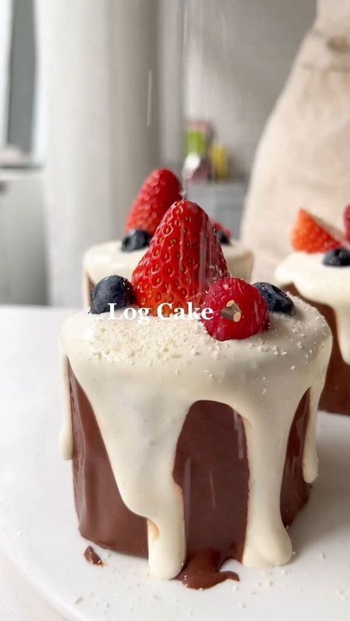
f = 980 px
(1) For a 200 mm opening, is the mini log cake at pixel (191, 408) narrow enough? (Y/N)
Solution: Y
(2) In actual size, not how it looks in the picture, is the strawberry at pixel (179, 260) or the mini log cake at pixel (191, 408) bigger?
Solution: Going by longest dimension, the larger of the strawberry at pixel (179, 260) and the mini log cake at pixel (191, 408) is the mini log cake.
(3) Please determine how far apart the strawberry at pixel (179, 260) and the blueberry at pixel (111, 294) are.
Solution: The vector from the strawberry at pixel (179, 260) to the blueberry at pixel (111, 294) has a length of 26 mm.
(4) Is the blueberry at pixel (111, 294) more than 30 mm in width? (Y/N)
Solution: N
